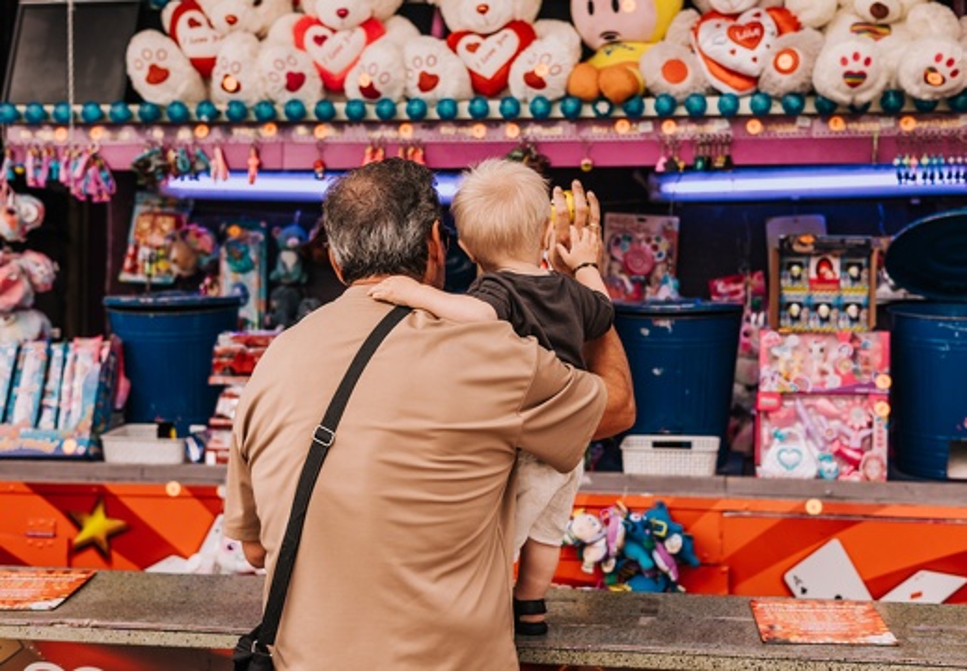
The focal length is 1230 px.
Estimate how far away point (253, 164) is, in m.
5.363
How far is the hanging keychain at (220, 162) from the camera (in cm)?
541.4
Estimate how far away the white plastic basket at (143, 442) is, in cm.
533.6
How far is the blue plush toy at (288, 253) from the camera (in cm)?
640.2
